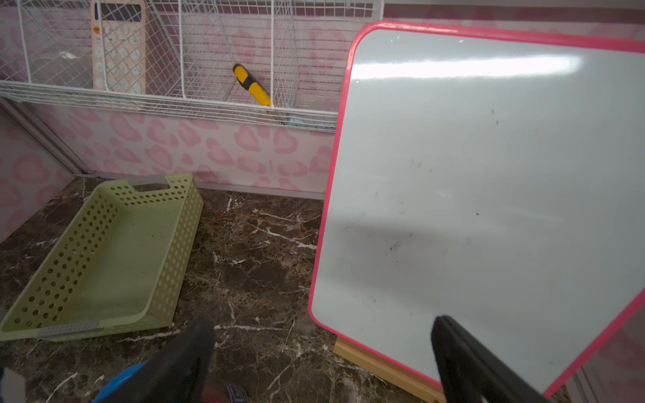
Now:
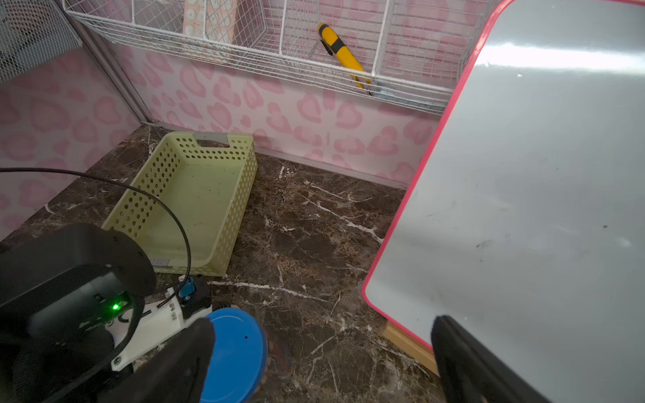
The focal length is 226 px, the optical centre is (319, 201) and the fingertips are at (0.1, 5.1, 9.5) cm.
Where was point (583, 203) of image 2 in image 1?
[456, 196]
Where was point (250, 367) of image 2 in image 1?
out of view
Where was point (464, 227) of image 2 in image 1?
[377, 233]
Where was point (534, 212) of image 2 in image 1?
[424, 210]
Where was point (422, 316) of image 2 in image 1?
[365, 325]
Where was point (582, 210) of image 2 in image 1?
[457, 203]
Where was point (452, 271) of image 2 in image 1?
[378, 275]
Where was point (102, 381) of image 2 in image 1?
out of view
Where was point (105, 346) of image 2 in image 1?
out of view
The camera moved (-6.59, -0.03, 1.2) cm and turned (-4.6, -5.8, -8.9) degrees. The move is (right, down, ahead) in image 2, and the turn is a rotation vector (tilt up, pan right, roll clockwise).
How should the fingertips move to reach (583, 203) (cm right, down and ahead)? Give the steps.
Same point in image 1: (456, 196)
Lens distortion: small
With the camera's turn undone = (456, 196) rotated by (4.6, 5.8, 8.9) degrees = (490, 202)
Parallax in x = 490 - 583 = -93 px
Pixels from centre = 490 - 319 = 171 px
Depth = (focal length · move right - pixels from centre · move ahead) / parallax = (226 · (-6.59) - 171 · 1.2) / (-93) = (-1489.34 - 205.2) / (-93) = -1694.54 / (-93) = 18.2 cm
Right of the camera = (x - centre x) · depth / focal length = (583 - 319) · 18.2 / 226 = 21.3 cm
Down from the camera = (y - centre y) · depth / focal length = (203 - 201) · 18.2 / 226 = 0.2 cm
Offset = (right, down, depth) - fingertips = (21.3, 0.2, 18.2) - (0.1, 5.1, 9.5) = (21.2, -4.9, 8.7) cm
If I closed now, would that point be between the fingertips? no
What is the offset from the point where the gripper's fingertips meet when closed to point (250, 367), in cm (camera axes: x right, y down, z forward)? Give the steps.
Same point in image 1: out of view, so can't triangulate
Depth ≈ 17.2 cm
Right of the camera ≈ -5.3 cm
Down from the camera ≈ 11.7 cm
Offset = (right, down, depth) - fingertips = (-5.3, 11.7, 17.2) - (0.1, 5.1, 9.5) = (-5.4, 6.6, 7.7) cm
If I closed now, would that point be between the fingertips? no
